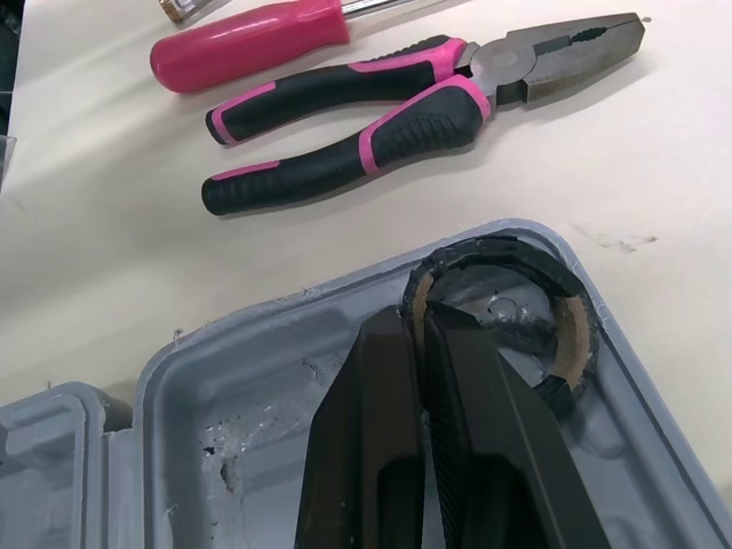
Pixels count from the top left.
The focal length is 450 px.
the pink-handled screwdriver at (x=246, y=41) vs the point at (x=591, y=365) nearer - the point at (x=591, y=365)
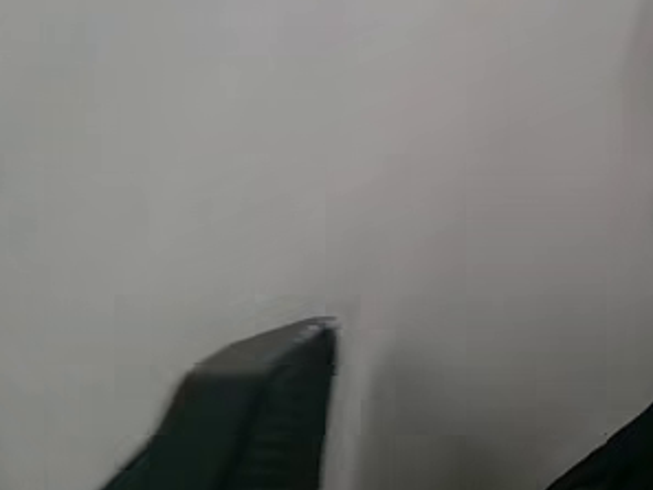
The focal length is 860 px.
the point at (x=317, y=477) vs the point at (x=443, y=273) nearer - the point at (x=317, y=477)
